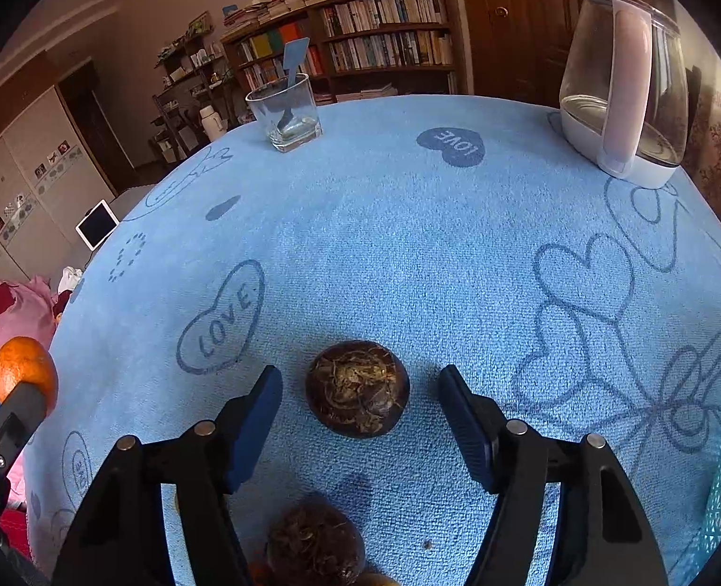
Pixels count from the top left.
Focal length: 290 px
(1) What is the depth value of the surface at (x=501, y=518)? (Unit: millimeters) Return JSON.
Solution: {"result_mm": 41}
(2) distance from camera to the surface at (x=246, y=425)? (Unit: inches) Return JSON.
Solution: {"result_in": 3.0}
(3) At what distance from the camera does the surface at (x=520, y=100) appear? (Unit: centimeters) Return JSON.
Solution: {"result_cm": 125.4}
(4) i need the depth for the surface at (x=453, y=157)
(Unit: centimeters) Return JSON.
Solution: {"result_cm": 21.3}
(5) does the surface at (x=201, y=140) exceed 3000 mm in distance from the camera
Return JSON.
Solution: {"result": false}
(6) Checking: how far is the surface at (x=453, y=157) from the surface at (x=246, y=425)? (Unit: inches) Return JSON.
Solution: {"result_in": 9.2}
